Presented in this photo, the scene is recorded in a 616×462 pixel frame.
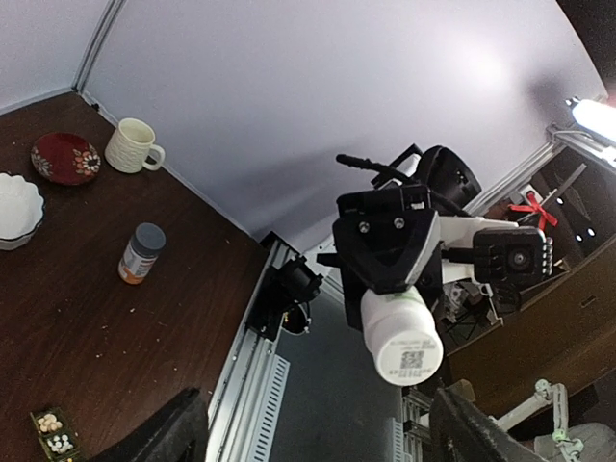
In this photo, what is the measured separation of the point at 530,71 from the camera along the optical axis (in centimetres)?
55.8

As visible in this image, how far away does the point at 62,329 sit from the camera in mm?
355

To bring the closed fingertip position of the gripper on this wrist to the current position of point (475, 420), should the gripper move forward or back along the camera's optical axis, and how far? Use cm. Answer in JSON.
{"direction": "back", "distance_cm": 2.6}

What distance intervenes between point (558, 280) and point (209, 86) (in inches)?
122.06

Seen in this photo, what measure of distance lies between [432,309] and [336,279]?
30.49 inches

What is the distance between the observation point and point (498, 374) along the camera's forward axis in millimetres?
2415

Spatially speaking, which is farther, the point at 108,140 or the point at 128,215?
the point at 108,140

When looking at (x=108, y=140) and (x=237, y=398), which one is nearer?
(x=237, y=398)

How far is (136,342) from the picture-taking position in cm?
43.5

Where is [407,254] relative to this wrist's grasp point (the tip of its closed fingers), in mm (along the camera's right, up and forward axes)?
(43, 46, 62)

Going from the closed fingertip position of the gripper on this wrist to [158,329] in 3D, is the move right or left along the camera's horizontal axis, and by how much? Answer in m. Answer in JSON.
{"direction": "left", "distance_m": 0.263}

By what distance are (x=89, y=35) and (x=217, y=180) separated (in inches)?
21.26

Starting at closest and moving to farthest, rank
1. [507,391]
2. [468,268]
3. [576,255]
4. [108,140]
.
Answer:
[468,268]
[108,140]
[507,391]
[576,255]

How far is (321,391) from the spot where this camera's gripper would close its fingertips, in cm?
60.4

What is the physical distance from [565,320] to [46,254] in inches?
124.20

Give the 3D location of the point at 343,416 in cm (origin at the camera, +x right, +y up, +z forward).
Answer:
(5.6, -37.8, 62.7)

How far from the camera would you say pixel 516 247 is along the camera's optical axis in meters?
0.179

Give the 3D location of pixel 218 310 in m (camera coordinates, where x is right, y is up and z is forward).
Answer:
(-0.190, -0.134, 0.593)

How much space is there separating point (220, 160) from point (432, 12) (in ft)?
1.988

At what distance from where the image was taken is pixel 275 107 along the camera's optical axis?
0.692 metres

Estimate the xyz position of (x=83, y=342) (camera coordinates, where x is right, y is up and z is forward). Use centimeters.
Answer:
(-33.9, -14.7, 37.1)

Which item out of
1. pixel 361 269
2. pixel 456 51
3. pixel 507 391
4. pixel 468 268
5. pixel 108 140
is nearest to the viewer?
pixel 361 269

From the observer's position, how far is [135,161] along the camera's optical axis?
2.022 ft

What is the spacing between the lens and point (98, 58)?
64.4 cm

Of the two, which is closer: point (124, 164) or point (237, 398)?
point (237, 398)

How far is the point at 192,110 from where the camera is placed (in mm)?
711

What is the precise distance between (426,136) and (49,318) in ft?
2.618
